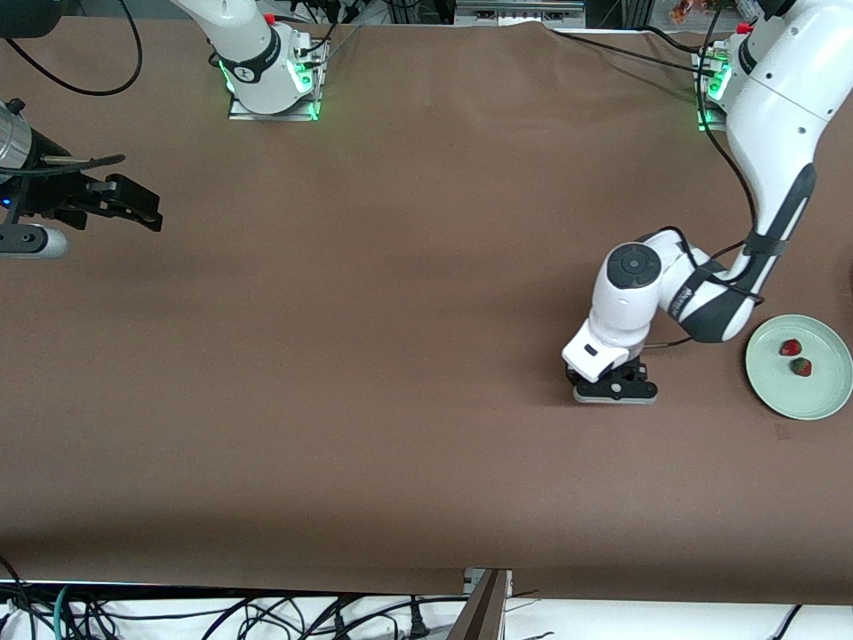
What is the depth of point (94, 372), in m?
1.076
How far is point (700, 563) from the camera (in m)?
0.973
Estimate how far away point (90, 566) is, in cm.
97.0
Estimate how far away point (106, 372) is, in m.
1.078
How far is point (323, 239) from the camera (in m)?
1.164
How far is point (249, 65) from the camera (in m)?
1.136
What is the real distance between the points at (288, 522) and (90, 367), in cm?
48.6
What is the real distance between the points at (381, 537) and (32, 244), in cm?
67.9
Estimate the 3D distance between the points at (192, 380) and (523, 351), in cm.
61.5
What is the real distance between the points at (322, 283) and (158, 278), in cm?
32.4
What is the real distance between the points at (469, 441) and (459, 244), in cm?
38.9
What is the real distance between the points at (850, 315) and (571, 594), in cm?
73.9
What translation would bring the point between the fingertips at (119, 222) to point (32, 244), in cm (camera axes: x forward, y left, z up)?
-18.2, -4.5, -4.9
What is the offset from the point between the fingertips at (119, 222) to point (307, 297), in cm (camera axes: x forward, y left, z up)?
43.8, -7.4, -7.1
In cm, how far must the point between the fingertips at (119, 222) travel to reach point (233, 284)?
45.4
